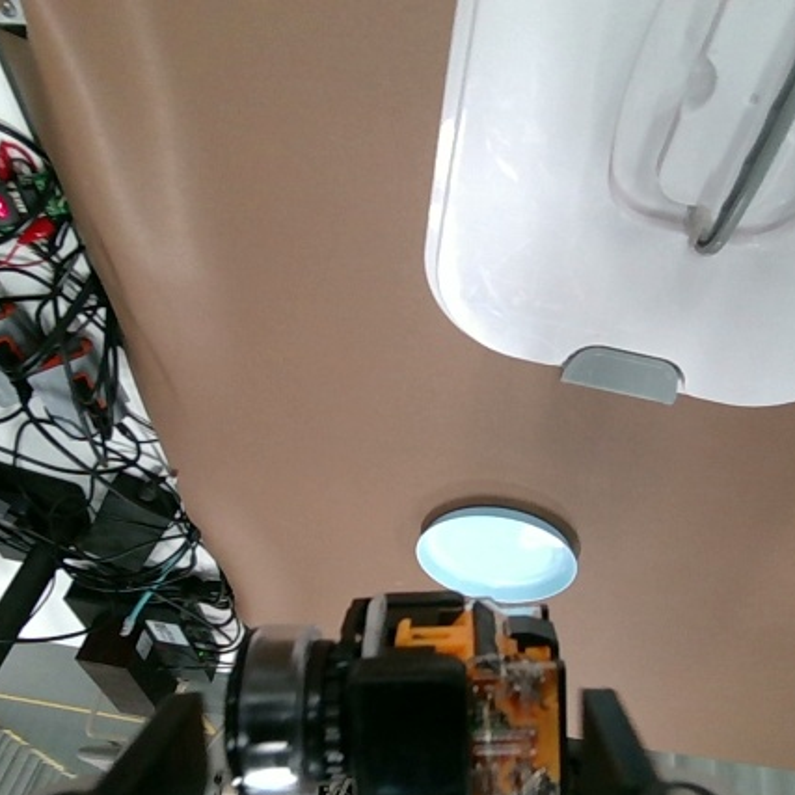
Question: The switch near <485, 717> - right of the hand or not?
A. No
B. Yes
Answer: B

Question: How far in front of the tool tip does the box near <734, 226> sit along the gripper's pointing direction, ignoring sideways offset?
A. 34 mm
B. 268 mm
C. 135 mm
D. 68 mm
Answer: C

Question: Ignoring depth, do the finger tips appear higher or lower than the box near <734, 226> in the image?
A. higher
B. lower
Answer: B

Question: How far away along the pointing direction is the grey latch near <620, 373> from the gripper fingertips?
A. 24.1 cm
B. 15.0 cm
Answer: A

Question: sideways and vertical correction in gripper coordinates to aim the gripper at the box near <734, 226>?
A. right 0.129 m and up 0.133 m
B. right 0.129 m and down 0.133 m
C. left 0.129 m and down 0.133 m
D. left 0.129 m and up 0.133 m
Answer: A

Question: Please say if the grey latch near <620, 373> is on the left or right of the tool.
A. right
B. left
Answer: A

